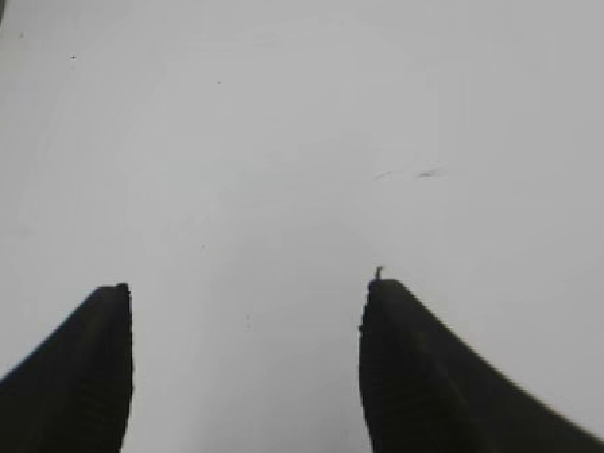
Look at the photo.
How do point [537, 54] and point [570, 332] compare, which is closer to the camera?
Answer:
point [570, 332]
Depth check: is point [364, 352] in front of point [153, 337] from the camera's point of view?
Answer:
yep
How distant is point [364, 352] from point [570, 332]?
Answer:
~25.8 centimetres
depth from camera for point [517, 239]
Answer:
~37.0 centimetres
